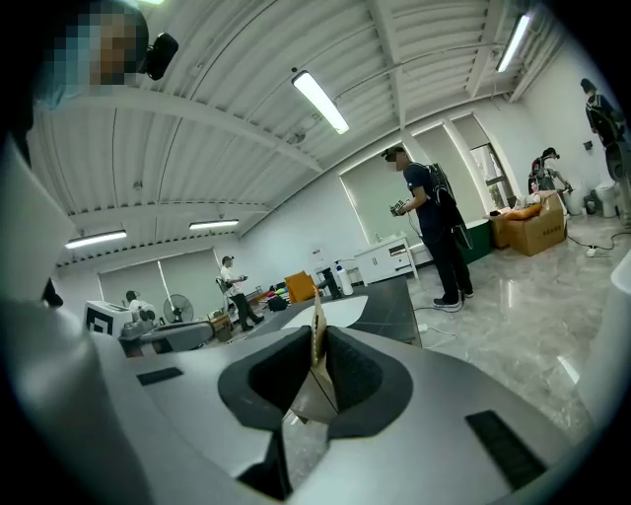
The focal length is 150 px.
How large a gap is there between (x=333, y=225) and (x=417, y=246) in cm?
186.5

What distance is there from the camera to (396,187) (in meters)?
2.695

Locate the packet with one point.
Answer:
(317,334)

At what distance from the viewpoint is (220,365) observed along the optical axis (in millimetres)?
66

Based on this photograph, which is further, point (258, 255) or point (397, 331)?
point (258, 255)

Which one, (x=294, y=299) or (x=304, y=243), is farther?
(x=304, y=243)

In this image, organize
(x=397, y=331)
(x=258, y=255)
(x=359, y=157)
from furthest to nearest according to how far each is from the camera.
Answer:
1. (x=258, y=255)
2. (x=359, y=157)
3. (x=397, y=331)

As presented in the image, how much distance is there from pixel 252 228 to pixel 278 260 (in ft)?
4.818

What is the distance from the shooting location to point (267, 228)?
436.9 cm

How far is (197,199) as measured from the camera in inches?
92.31

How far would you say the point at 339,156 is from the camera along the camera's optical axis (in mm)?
2812

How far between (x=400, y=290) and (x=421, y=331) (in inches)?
38.37

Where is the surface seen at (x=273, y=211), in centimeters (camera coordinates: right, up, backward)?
(-129.6, 124.7, -416.2)

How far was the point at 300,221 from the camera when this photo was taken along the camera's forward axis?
3.814 m

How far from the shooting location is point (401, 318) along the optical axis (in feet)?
1.350

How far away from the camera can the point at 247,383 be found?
0.194 ft

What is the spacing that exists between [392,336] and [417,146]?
3.523 meters

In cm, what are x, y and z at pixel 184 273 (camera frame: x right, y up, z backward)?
(-377.6, -55.3, -338.0)
